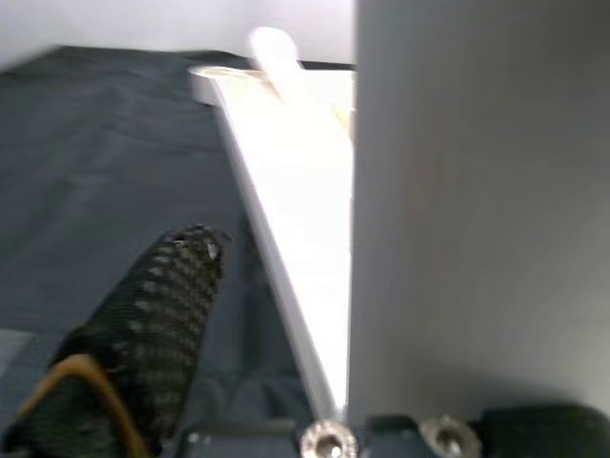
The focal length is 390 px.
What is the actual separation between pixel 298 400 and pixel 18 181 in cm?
24.3

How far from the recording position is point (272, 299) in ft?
0.709

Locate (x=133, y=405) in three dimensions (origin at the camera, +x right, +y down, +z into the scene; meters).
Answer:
(-0.031, 0.033, 0.070)

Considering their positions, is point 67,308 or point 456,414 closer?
point 456,414

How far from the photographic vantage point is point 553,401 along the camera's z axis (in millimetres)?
68

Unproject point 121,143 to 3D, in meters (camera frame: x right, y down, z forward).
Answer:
(-0.161, -0.071, 0.337)

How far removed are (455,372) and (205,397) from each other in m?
0.131

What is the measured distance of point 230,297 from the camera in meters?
0.214

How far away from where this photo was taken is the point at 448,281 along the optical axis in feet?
0.190

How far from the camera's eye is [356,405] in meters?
0.071

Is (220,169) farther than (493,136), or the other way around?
(220,169)

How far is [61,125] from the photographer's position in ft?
1.125

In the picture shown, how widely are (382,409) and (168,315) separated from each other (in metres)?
0.043

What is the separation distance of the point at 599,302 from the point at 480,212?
26 millimetres

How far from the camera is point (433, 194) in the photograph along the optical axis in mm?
51

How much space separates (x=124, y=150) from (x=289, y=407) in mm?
262

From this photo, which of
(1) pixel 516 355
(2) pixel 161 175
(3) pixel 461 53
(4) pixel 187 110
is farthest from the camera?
(4) pixel 187 110

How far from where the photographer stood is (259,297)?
21.7cm

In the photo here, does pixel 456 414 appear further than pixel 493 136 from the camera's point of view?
Yes

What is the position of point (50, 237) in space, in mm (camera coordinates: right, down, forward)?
(-153, 8, 230)

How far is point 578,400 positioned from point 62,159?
0.340m

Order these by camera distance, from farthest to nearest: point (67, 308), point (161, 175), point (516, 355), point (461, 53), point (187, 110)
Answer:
1. point (187, 110)
2. point (161, 175)
3. point (67, 308)
4. point (516, 355)
5. point (461, 53)

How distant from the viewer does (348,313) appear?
0.200ft
